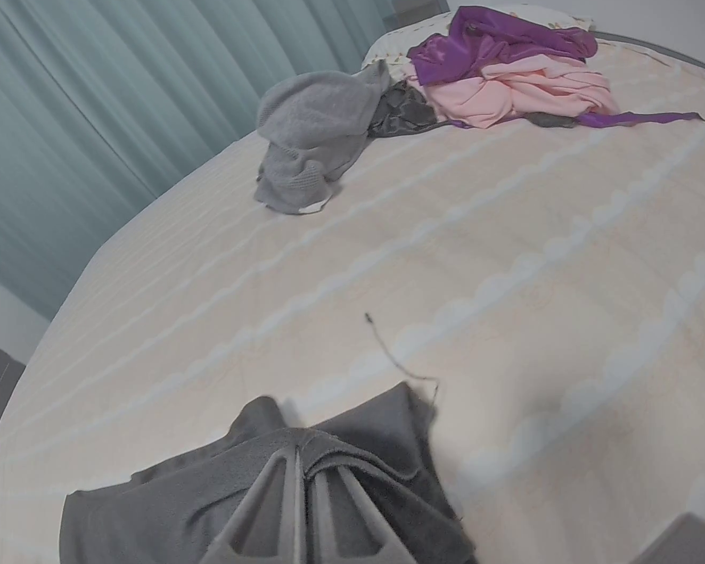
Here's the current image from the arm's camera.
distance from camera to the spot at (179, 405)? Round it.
Approximately 18 centimeters.
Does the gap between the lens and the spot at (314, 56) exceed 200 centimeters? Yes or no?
No.
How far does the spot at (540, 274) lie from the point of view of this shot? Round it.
Approximately 15 centimeters.
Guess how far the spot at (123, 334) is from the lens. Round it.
Approximately 30 centimeters.
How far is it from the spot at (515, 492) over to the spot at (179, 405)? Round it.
Approximately 23 centimeters.
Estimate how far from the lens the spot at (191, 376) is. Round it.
Approximately 20 centimeters.
